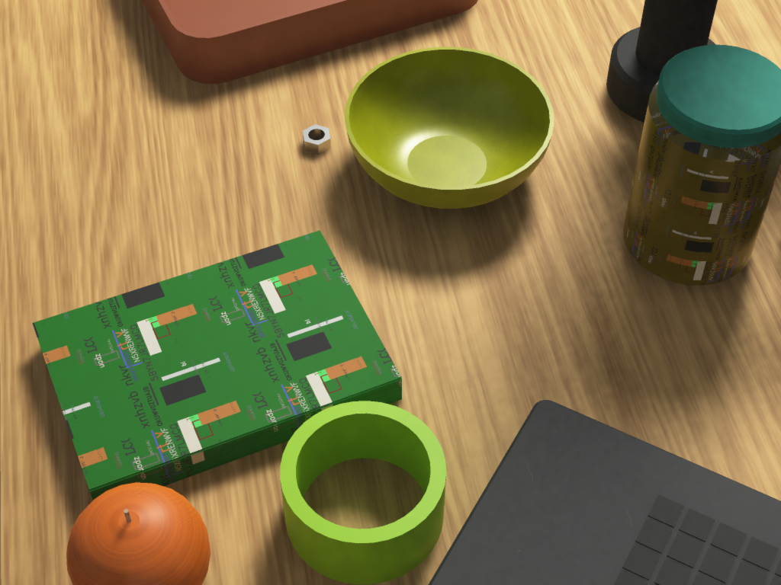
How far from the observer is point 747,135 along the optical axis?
30.62 inches

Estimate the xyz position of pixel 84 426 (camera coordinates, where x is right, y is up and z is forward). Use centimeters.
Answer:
(-18.4, -8.1, 78.6)

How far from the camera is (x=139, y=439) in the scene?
0.78 meters

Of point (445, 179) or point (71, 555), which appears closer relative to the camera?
point (71, 555)

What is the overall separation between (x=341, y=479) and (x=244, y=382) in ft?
0.28

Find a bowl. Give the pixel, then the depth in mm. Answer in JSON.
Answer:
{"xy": [448, 126], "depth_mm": 978}

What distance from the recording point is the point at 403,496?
0.78m

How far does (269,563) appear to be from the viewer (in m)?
0.75

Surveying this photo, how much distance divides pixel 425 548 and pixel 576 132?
0.38 m

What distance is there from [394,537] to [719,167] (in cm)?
29.9

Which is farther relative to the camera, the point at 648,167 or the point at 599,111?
the point at 599,111

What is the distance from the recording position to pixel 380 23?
3.422ft

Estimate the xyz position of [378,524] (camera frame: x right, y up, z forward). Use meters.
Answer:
(-0.007, -0.136, 0.769)

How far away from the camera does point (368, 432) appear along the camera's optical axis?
0.78m

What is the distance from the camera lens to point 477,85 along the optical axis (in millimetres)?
975

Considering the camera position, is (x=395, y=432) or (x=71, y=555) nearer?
(x=71, y=555)

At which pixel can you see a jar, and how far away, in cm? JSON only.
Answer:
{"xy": [705, 164], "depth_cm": 79.4}

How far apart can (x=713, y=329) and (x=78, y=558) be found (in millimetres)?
430

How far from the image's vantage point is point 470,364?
0.84 m
